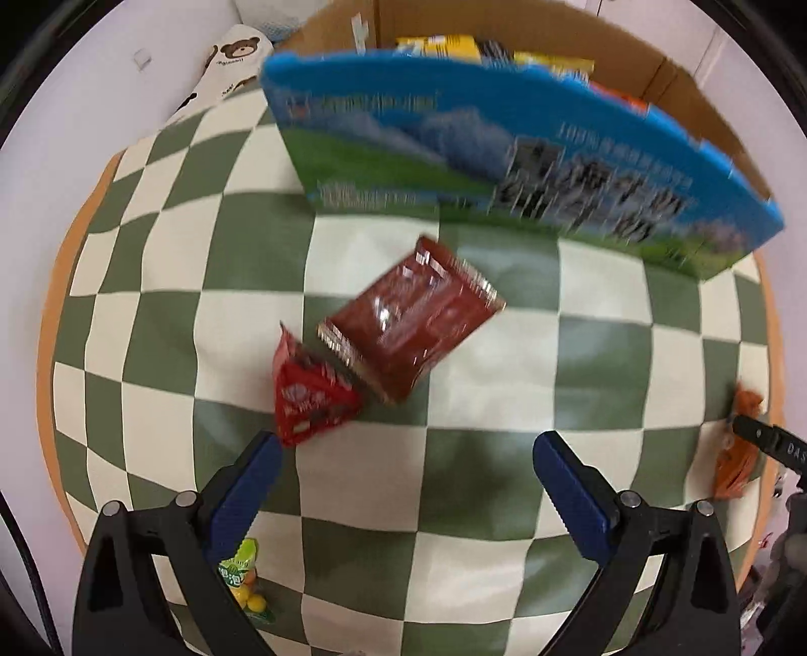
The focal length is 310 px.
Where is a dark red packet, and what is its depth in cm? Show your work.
Position in the image: (433, 299)
Endpoints: (352, 370), (468, 263)
Apparent size = sqrt((468 - 352)^2 + (370 - 263)^2) = 158 px
Real size ≈ 8.8 cm
Distance = focal length * real size / apparent size = 310 * 8.8 / 158 = 17.3 cm
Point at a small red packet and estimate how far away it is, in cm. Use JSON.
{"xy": [315, 399], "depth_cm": 15.3}
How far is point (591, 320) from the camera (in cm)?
17.5
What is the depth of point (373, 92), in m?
0.087
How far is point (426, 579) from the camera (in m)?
0.164
